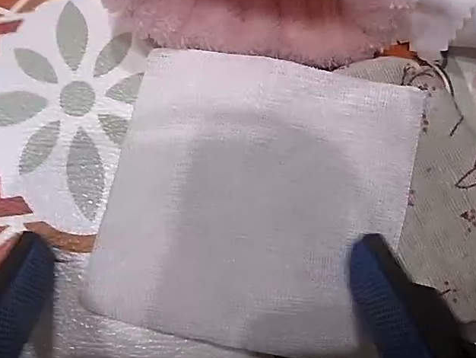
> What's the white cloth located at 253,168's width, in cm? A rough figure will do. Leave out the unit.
8
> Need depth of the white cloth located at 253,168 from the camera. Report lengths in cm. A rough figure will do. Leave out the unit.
12
